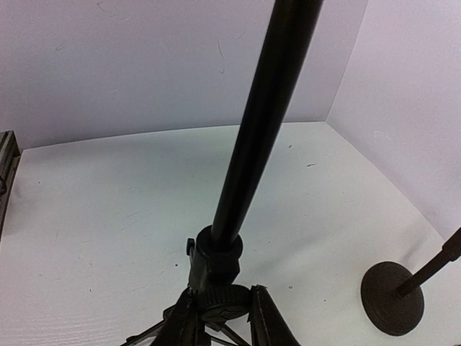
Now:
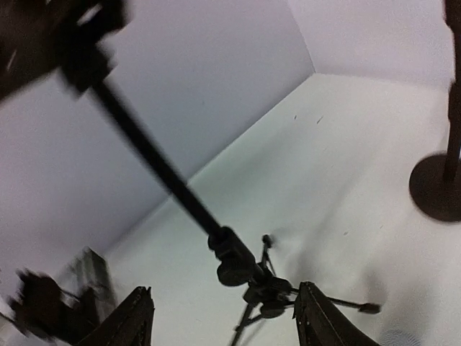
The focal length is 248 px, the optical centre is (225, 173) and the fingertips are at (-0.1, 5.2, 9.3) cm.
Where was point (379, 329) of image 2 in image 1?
out of view
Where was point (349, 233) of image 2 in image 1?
[294, 288]
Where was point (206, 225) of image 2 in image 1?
[226, 229]
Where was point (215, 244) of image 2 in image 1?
[212, 249]
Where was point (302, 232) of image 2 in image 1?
[247, 260]
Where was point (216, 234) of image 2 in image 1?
[224, 241]
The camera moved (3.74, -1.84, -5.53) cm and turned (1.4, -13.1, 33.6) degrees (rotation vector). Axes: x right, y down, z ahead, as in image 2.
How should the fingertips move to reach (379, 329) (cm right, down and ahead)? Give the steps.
Match in image 1: out of view, so can't triangulate
Estimated depth ≈ 18.3 cm
Right of the camera ≈ 15.6 cm
Down from the camera ≈ 15.8 cm
From the fingertips = (right, down, depth) − fingertips = (15.6, 15.8, 18.3) − (-0.1, 5.2, 9.3) = (15.7, 10.6, 9.0) cm
Is that point where the fingertips would close? no
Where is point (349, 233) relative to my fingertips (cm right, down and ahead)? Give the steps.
Match in image 1: (294, 288)
Lens distortion: noticeable, but triangulation still works here
With the camera's turn undone = (294, 288) rotated by (-1.4, 13.1, -33.6) degrees = (423, 227)
Disparity in x = 423 − 349 = 74 px
Pixels from centre = 423 − 225 = 198 px
Depth = (focal length × move right − pixels from centre × move ahead) / disparity = (248 × 3.74 − 198 × (-5.53)) / 74 = (927.52 − (-1094.94)) / 74 = 2022.46 / 74 = 27.3 cm
Right of the camera ≈ 15.3 cm
Down from the camera ≈ 7.3 cm
From the fingertips = (right, down, depth) − fingertips = (15.3, 7.3, 27.3) − (-0.1, 5.2, 9.3) = (15.4, 2.1, 18.0) cm
Is that point where the fingertips would close? no
